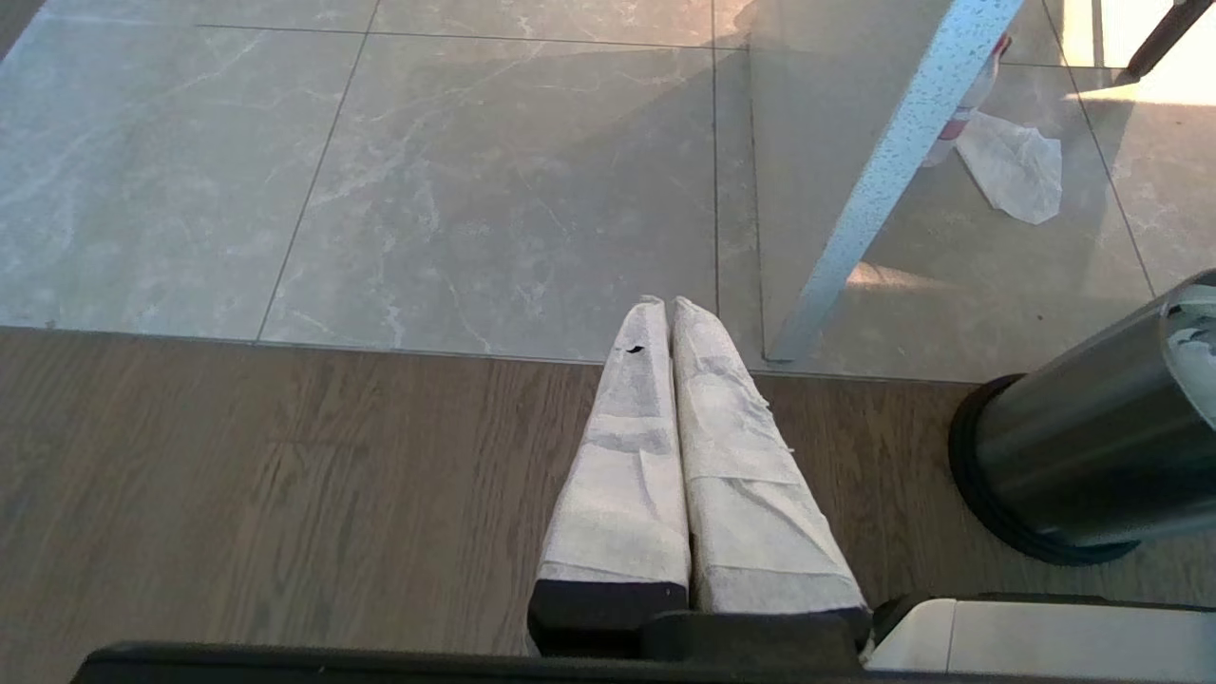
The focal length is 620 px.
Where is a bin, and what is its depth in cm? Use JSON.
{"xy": [1083, 438], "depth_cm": 56.8}
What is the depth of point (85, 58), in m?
1.048
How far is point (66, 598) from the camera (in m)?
0.672
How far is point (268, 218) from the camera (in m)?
0.900
